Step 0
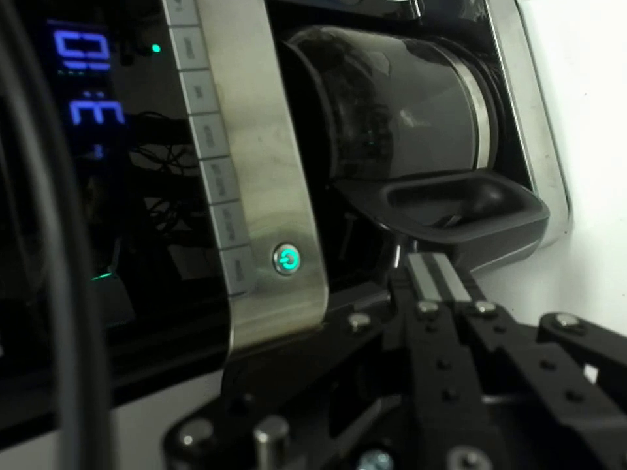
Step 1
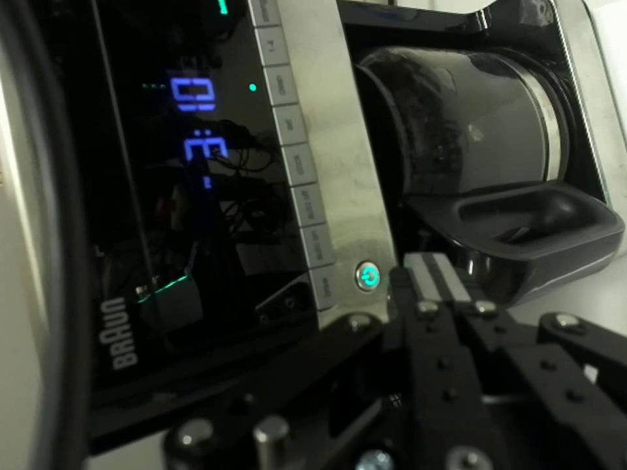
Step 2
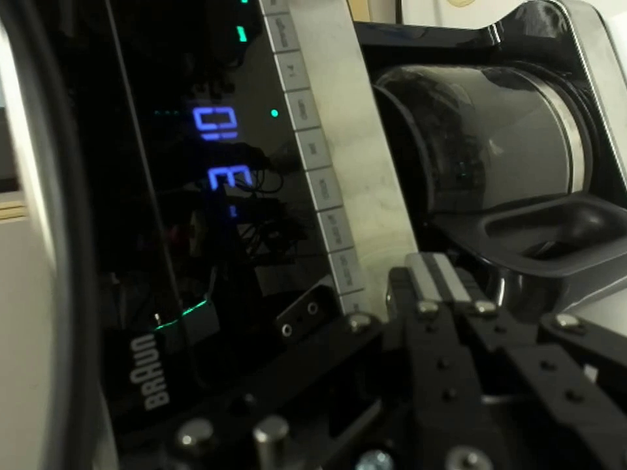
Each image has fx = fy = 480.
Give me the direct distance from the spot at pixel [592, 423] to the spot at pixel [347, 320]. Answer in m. Best guess: 0.057 m.
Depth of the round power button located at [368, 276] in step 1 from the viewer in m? Estimated at 0.195 m.
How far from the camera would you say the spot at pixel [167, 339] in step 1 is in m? Somewhere near 0.155 m.
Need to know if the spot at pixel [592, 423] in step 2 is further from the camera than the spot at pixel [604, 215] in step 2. no
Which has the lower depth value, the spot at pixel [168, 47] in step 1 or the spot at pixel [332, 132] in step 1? The spot at pixel [168, 47] in step 1, I think.
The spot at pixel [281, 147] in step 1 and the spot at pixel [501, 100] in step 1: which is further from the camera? The spot at pixel [501, 100] in step 1 is farther.
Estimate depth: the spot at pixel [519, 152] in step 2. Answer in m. Estimated at 0.272 m.
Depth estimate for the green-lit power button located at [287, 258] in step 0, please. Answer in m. Estimated at 0.183 m.
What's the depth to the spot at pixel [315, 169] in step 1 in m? Roughly 0.192 m.
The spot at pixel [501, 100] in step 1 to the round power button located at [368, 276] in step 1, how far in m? Just about 0.163 m.
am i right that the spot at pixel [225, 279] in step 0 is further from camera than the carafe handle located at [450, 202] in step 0 no
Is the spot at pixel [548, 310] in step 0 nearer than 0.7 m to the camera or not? yes
